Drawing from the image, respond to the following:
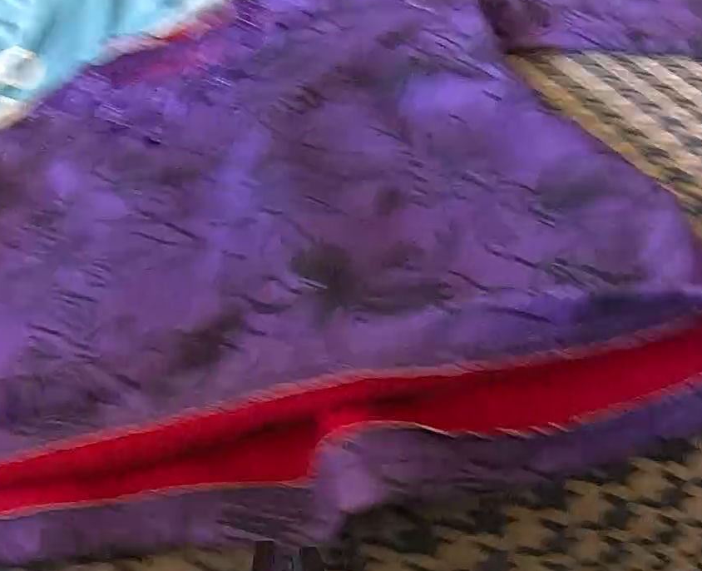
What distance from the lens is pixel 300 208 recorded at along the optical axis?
27.3 cm

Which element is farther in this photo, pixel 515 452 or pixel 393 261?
pixel 393 261

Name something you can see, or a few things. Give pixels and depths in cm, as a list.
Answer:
- shirt [316, 211]: 26.8 cm

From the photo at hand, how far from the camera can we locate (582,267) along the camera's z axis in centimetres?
20.8

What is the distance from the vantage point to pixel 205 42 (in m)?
0.519

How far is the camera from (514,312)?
19.2 centimetres

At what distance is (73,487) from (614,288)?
19.8 centimetres

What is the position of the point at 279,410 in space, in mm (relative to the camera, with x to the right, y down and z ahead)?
(-22, 38, 188)

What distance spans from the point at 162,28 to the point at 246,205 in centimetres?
36.5

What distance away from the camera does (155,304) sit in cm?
24.9

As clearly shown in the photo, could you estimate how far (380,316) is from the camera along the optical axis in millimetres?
207

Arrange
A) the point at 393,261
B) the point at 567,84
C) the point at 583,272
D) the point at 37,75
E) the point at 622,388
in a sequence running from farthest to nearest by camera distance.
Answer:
1. the point at 37,75
2. the point at 567,84
3. the point at 393,261
4. the point at 583,272
5. the point at 622,388

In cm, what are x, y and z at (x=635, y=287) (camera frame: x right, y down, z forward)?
(9.3, -0.3, 19.0)

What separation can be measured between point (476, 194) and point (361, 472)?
133 mm

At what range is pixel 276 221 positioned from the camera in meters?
0.268

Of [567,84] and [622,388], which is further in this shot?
[567,84]

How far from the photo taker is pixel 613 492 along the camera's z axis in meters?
0.193

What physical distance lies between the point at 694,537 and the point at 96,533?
23.0cm
